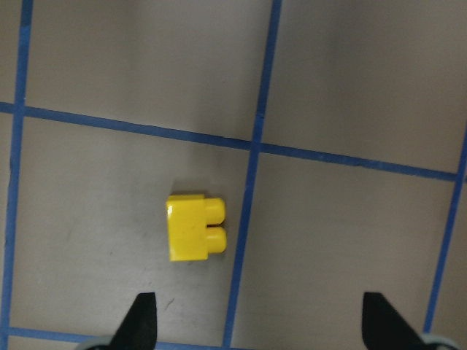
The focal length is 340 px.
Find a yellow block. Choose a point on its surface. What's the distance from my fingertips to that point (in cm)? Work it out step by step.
Where the fingertips would meet: pixel (261, 297), depth ≈ 16.0 cm
Yellow block: pixel (192, 213), depth ≈ 33.0 cm
Ahead = object depth − fingertip depth = 33.0 − 16.0 = 17.0 cm
Right of the fingertips ≈ -5.4 cm
Down from the fingertips ≈ -2.1 cm
Total distance = √(ahead² + right² + down²) = √(17.0² + (-5.4)² + (-2.1)²) = 18.0 cm
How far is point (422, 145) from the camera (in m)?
0.378
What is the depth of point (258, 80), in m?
0.350
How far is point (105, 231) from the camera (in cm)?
35.5
